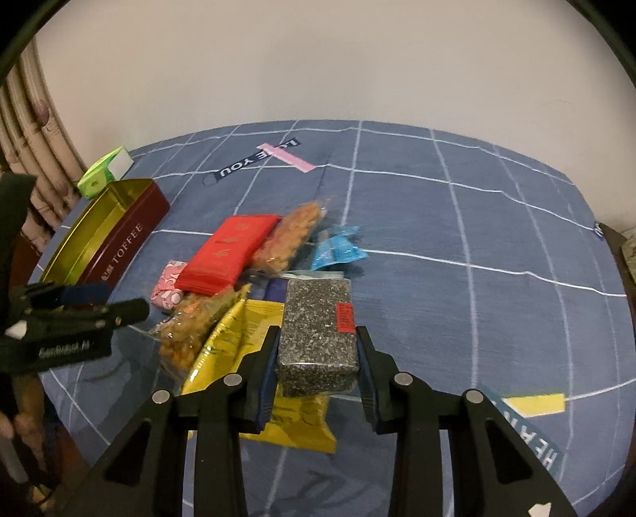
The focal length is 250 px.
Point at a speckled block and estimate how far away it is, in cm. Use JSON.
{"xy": [317, 356], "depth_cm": 9.6}
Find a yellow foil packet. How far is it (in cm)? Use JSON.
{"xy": [297, 422], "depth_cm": 11.4}
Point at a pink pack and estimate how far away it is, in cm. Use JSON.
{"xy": [164, 297], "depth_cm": 18.3}
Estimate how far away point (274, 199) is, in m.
0.268
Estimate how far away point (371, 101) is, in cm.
34.4
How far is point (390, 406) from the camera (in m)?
0.067
